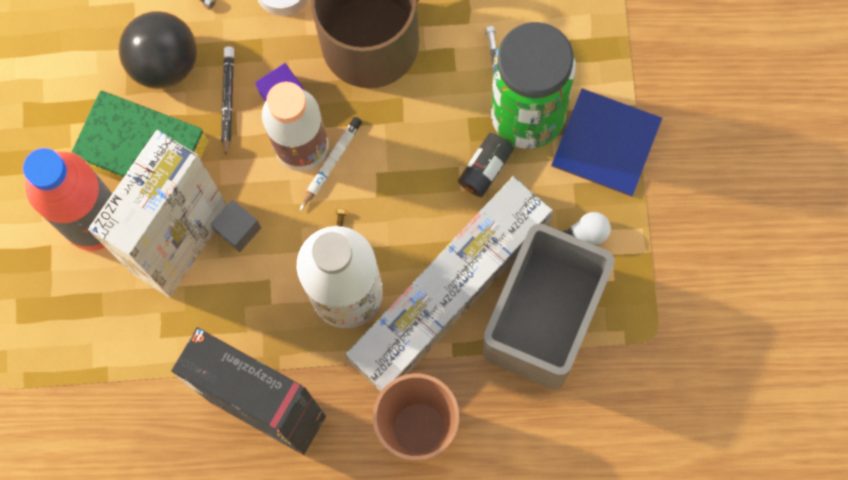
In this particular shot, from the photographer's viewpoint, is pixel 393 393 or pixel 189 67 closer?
pixel 393 393

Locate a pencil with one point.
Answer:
(227, 98)

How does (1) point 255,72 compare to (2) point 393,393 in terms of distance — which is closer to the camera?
(2) point 393,393

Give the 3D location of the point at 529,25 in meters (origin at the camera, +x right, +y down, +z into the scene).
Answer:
(0.082, -0.167, 1.214)

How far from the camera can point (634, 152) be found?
52.56 inches

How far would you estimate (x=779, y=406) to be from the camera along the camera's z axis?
4.227 ft

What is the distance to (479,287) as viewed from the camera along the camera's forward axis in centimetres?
127.9

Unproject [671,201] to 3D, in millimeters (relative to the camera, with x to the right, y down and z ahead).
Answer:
(211, -33, 1331)

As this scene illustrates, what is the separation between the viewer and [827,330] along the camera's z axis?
4.272 feet

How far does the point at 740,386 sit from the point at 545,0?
1.233 feet

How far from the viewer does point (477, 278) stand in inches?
50.43

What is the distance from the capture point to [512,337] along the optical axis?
1303mm

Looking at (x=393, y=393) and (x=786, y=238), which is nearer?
(x=393, y=393)

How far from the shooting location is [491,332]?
1.223 meters

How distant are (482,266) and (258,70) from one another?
0.270 m

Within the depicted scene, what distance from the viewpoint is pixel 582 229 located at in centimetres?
130.2

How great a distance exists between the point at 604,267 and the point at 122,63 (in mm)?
442

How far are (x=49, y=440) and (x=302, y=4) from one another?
1.419 feet

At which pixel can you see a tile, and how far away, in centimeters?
(606, 142), 133.8 centimeters
